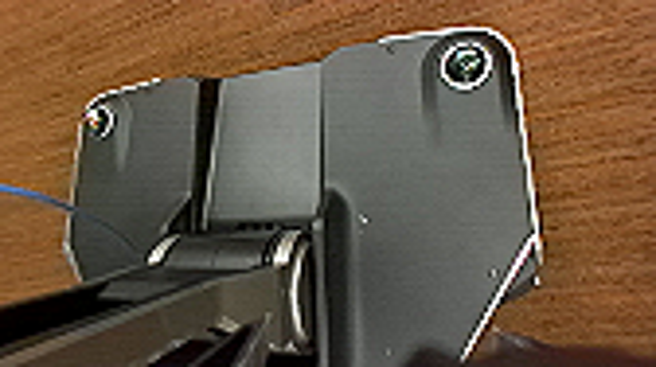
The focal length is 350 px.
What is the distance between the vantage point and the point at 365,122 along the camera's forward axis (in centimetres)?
43.4

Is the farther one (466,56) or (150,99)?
(150,99)

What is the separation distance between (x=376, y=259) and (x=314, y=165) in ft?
0.49

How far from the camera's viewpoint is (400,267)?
400 mm

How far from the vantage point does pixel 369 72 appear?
1.445ft

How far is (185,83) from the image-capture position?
1.727ft

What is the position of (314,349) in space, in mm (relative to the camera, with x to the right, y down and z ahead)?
(-13, 173, 367)

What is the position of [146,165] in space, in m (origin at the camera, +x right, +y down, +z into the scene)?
(-0.269, -0.026, 0.526)

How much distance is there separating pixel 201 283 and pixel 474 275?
0.935ft

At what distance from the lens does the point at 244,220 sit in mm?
491

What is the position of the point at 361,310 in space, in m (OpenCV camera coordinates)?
(0.039, 0.145, 0.402)

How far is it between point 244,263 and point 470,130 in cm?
28.5

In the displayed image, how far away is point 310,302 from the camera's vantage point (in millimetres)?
359

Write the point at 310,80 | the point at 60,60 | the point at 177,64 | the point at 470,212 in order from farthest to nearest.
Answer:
the point at 60,60
the point at 177,64
the point at 310,80
the point at 470,212

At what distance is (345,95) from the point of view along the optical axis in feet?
1.46

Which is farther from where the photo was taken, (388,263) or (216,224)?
(216,224)

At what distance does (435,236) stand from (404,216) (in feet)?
0.13

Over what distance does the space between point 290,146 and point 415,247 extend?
21.4 centimetres

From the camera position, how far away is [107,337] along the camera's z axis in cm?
17.1

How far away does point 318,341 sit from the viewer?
0.37m

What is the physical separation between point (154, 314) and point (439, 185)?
1.023ft

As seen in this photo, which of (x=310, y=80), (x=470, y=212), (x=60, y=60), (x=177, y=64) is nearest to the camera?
(x=470, y=212)
